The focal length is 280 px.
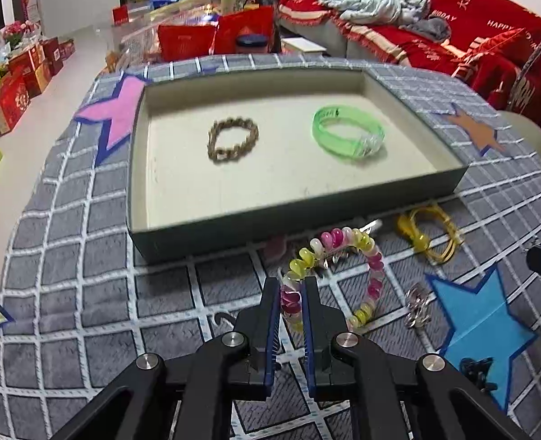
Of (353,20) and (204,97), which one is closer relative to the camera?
(204,97)

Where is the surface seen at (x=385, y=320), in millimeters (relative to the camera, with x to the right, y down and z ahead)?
(73, 65, 161)

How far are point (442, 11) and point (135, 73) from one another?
184.5cm

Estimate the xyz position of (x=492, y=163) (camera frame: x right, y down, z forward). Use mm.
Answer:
(303, -77, 287)

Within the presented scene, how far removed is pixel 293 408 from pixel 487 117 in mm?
565

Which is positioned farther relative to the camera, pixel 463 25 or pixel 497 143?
pixel 463 25

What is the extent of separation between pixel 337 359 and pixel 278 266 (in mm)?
112

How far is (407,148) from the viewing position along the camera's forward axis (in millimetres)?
277

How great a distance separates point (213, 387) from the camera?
0.186ft

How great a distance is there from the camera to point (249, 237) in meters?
0.19

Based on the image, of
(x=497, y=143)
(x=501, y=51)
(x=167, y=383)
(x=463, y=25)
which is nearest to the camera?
(x=167, y=383)

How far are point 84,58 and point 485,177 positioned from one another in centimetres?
315.2

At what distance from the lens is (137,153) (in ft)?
0.70

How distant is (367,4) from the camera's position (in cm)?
113.1

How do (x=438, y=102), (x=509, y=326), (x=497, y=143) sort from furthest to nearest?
(x=438, y=102) > (x=497, y=143) > (x=509, y=326)

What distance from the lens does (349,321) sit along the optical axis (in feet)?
0.50

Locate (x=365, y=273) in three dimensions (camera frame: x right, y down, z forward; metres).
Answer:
(0.065, 0.037, 0.182)

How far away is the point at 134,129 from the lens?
217mm

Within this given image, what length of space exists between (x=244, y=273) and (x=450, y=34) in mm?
1830

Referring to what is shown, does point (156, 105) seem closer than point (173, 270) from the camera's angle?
No

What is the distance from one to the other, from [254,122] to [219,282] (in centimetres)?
17.7

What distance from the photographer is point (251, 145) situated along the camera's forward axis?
254 millimetres

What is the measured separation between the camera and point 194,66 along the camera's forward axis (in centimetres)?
37.9
